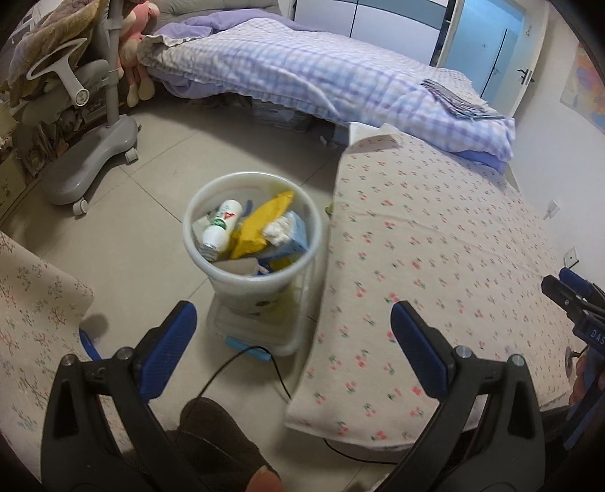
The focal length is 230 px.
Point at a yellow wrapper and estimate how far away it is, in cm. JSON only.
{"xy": [261, 223], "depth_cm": 31.3}
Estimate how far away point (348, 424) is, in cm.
16.8
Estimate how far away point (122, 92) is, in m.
0.944
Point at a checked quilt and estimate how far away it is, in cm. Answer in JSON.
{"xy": [321, 76], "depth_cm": 56.8}
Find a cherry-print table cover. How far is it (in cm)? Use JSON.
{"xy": [435, 265], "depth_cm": 27.6}
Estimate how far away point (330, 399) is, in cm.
18.5
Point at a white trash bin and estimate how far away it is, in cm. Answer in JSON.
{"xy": [197, 223], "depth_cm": 30.6}
